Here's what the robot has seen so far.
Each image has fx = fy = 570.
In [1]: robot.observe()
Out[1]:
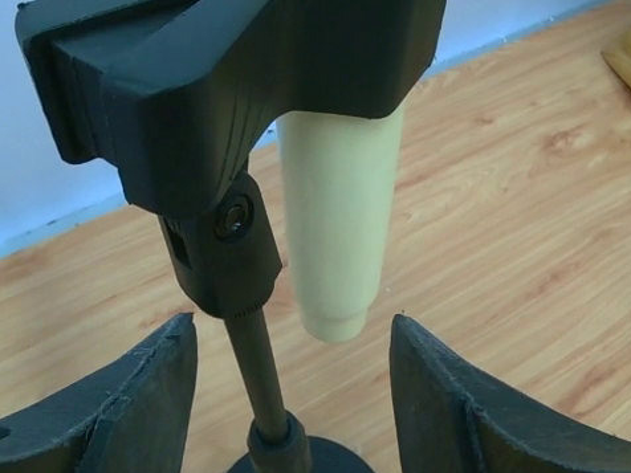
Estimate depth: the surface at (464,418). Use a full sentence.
The distance between the camera and the surface at (464,418) comes out to 0.084m.
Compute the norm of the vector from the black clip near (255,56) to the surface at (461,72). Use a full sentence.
Measured point to point, the black clip near (255,56) and the surface at (461,72) are 0.568m apart.
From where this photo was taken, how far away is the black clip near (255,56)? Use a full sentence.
Measured from the camera, the black clip near (255,56) is 0.093m away.
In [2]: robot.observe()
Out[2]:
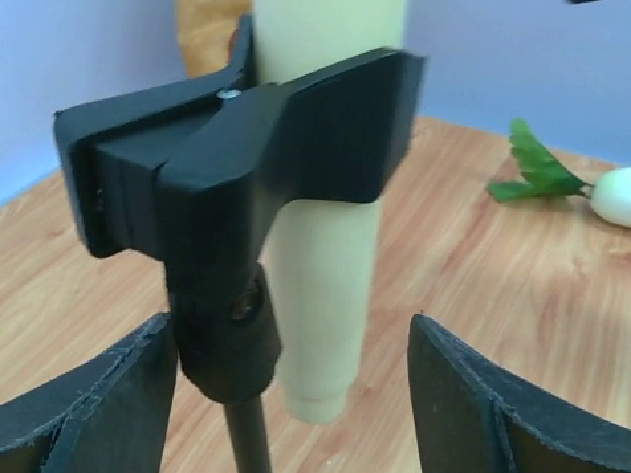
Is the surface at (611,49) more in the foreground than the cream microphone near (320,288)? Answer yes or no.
No
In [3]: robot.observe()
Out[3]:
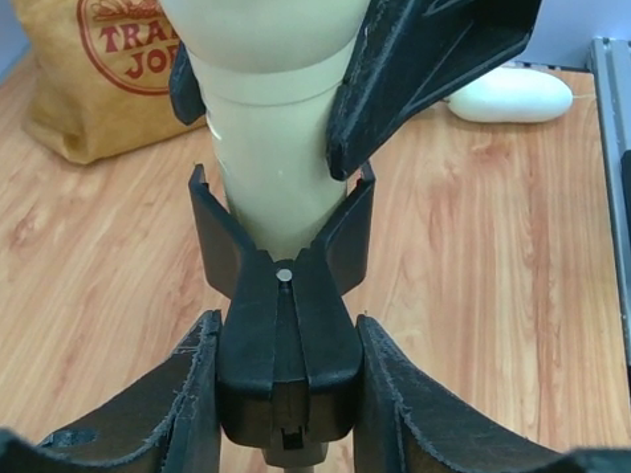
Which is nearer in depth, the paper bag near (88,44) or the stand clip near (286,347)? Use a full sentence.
Of the paper bag near (88,44) and the stand clip near (286,347), the camera is closer to the stand clip.
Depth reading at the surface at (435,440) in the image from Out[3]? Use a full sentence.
Looking through the camera, the surface at (435,440) in the image from Out[3] is about 0.073m away.
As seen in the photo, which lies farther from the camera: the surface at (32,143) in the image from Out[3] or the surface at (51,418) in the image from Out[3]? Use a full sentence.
Between the surface at (51,418) in the image from Out[3] and the surface at (32,143) in the image from Out[3], the one that lies farther from the camera is the surface at (32,143) in the image from Out[3].
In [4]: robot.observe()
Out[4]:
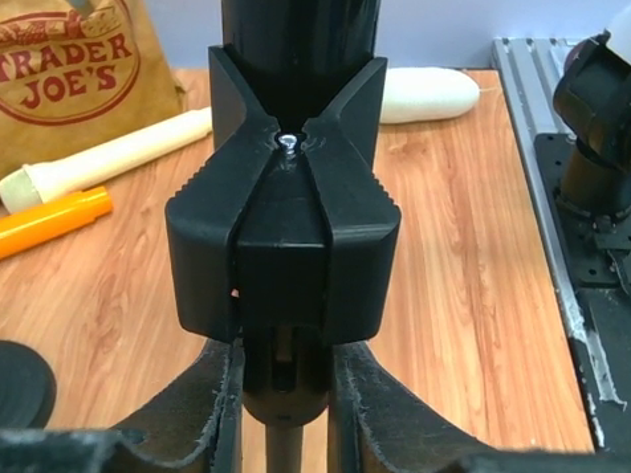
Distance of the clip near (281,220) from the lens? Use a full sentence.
The camera sees the clip near (281,220) at a depth of 0.093m.
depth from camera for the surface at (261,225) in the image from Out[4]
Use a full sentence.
The range from the camera to the surface at (261,225) in the image from Out[4] is 0.092m.
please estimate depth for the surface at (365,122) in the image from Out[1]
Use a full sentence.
From the lens, the surface at (365,122) in the image from Out[1] is about 0.133m away.
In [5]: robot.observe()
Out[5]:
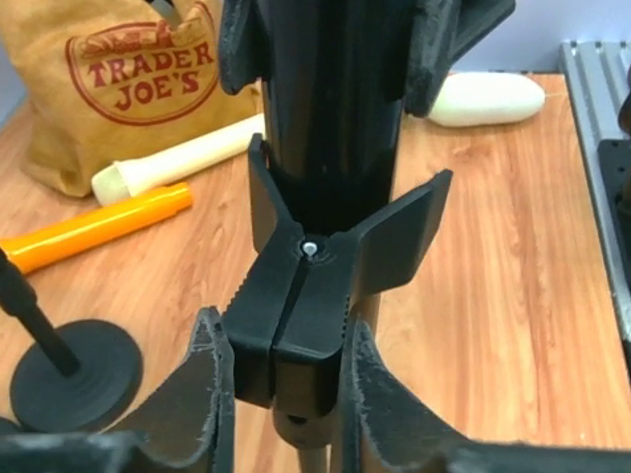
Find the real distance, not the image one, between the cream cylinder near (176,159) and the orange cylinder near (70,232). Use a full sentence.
The Euclidean distance from the cream cylinder near (176,159) to the orange cylinder near (70,232) measures 0.134m.
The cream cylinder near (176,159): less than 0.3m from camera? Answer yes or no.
No
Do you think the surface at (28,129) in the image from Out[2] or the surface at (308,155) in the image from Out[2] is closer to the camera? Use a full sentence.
Between the surface at (28,129) in the image from Out[2] and the surface at (308,155) in the image from Out[2], the lens is nearest to the surface at (308,155) in the image from Out[2].
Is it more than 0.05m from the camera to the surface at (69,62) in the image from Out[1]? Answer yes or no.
Yes
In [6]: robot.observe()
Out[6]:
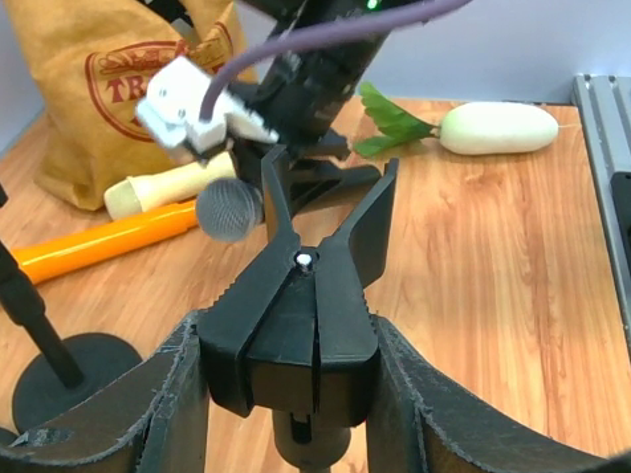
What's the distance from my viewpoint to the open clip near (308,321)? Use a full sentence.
The estimated depth of the open clip near (308,321) from the camera is 0.127m.
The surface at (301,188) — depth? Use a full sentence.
The range from the camera to the surface at (301,188) is 0.424m.
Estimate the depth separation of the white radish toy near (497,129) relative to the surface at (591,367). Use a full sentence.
The additional distance from the camera to the white radish toy near (497,129), beyond the surface at (591,367), is 0.181m.
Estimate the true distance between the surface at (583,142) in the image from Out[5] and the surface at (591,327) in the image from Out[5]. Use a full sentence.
From the surface at (583,142) in the image from Out[5] to the surface at (591,327) in the image from Out[5] it is 0.247m.
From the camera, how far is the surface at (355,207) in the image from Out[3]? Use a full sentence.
Measured from the camera, the surface at (355,207) in the image from Out[3] is 0.157m away.
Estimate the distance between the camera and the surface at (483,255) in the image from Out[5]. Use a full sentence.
The surface at (483,255) in the image from Out[5] has a depth from the camera of 0.534m.
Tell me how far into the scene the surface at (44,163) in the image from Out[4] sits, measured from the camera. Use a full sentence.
From the lens, the surface at (44,163) in the image from Out[4] is about 0.540m away.
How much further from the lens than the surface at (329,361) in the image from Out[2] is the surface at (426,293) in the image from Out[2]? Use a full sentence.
The front-to-back separation from the surface at (329,361) in the image from Out[2] back to the surface at (426,293) in the image from Out[2] is 0.326m.
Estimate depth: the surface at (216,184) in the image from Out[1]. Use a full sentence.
The distance between the lens and the surface at (216,184) in the image from Out[1] is 0.091m.
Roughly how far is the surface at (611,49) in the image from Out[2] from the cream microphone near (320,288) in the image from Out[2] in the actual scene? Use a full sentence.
The vector from the surface at (611,49) in the image from Out[2] to the cream microphone near (320,288) in the image from Out[2] has a length of 0.646m.
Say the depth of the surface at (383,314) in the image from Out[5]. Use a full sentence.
The camera depth at the surface at (383,314) in the image from Out[5] is 0.496m.
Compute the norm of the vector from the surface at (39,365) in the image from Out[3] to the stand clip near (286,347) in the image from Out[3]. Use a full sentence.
The segment joining the surface at (39,365) in the image from Out[3] and the stand clip near (286,347) in the image from Out[3] has a length of 0.413m.
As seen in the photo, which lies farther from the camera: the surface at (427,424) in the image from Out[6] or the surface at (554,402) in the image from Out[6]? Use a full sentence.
In terms of distance to the camera, between the surface at (427,424) in the image from Out[6] and the surface at (554,402) in the image from Out[6] the larger belongs to the surface at (554,402) in the image from Out[6].
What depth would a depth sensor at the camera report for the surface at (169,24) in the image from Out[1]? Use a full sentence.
The distance between the camera and the surface at (169,24) in the image from Out[1] comes out to 0.088m.
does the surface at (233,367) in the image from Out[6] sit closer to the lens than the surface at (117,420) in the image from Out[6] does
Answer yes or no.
No
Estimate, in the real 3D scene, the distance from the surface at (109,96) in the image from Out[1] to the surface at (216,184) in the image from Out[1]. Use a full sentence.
Measured point to point, the surface at (109,96) in the image from Out[1] and the surface at (216,184) in the image from Out[1] are 0.021m apart.
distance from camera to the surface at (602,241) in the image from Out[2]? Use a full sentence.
The surface at (602,241) in the image from Out[2] appears at a camera distance of 0.552m.
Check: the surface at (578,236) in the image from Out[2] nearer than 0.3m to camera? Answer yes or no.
No
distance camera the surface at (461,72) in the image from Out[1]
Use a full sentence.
Relative to the camera, the surface at (461,72) in the image from Out[1] sits at a depth of 0.618m.
